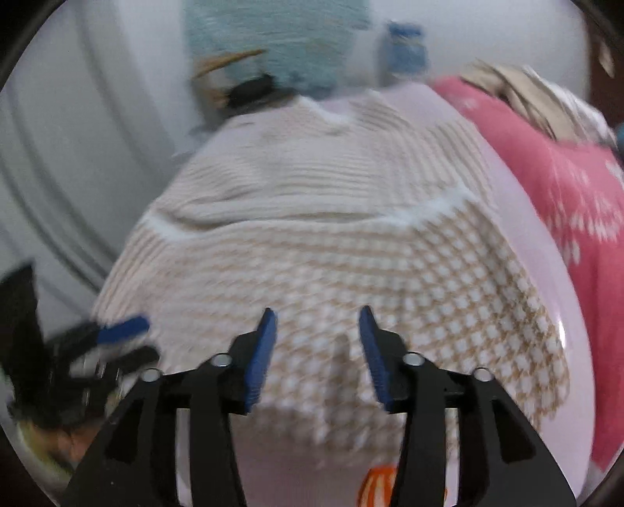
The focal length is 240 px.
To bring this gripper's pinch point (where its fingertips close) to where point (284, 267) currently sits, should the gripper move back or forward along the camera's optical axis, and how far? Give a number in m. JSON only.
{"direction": "forward", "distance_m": 0.048}

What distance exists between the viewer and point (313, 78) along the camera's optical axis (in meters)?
1.377

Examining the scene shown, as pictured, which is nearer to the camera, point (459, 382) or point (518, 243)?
point (459, 382)

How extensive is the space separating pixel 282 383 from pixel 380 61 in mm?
1934

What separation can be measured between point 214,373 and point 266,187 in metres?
0.188

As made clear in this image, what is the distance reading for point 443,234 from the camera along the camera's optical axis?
15.6 cm

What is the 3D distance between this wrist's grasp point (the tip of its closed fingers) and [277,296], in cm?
4.5

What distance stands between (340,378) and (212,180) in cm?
26.1

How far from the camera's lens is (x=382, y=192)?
193 millimetres

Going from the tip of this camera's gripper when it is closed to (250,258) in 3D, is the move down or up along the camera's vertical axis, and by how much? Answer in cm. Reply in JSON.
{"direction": "up", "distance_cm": 3.5}

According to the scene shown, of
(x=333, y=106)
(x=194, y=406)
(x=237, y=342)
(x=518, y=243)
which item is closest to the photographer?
(x=194, y=406)

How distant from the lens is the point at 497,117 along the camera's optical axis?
10.90 inches

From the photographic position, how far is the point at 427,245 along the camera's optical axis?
158 millimetres

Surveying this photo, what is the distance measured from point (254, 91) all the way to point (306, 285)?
129.0cm

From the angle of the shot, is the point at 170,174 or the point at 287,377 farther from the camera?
the point at 170,174

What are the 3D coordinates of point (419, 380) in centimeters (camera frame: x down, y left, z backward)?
(4.0, -3.3, -6.4)

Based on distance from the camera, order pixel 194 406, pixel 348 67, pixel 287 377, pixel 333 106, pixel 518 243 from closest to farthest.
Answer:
pixel 194 406, pixel 287 377, pixel 518 243, pixel 333 106, pixel 348 67

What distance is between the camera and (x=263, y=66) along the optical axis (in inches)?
51.50

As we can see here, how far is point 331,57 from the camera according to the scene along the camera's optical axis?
1.254 meters

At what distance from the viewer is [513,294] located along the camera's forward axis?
11.7cm

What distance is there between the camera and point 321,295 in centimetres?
16.1

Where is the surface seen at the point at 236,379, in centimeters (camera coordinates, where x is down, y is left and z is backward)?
(4.1, 2.7, -7.0)

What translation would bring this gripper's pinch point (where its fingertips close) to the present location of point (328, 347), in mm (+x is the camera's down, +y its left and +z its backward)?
(18, -5, -7)

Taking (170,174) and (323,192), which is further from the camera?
(170,174)

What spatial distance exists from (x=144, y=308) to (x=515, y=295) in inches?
12.08

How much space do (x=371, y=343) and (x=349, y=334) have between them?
51 mm

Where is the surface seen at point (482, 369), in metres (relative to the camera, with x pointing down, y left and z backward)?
(0.041, -0.059, -0.064)
